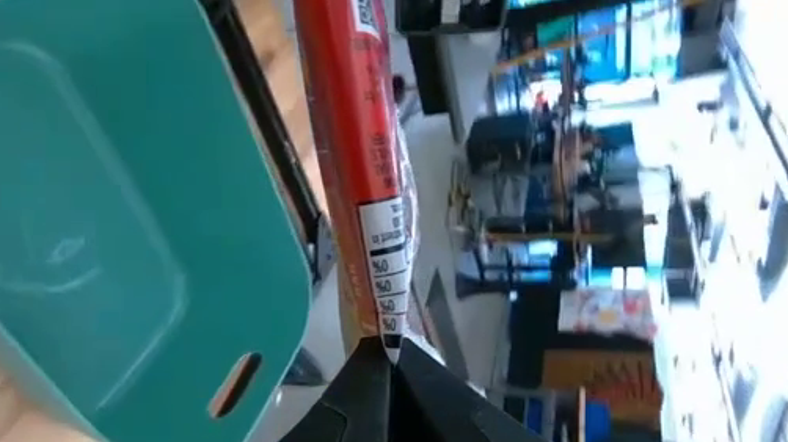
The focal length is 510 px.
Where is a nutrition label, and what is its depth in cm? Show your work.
Location: (383, 218)
Opposite edges: (380, 203), (401, 336)
Apparent span = sqrt((401 - 380)^2 + (336 - 203)^2) = 135 px
True span: about 2.6 cm
Depth = focal length * true span / apparent span = 510 * 2.6 / 135 = 9.8 cm
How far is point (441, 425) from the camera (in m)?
0.068
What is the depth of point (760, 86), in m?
3.803
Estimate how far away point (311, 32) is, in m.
0.086
